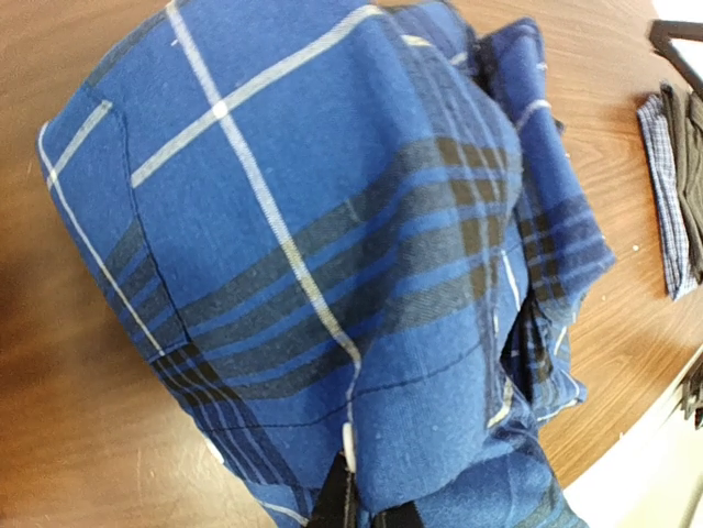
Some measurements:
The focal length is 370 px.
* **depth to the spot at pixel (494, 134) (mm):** 93
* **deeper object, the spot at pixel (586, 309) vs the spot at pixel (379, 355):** spot at pixel (586, 309)
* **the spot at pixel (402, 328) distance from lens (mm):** 77
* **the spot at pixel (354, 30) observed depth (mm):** 75
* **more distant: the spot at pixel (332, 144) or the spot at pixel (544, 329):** spot at pixel (544, 329)
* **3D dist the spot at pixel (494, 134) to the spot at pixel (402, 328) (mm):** 60
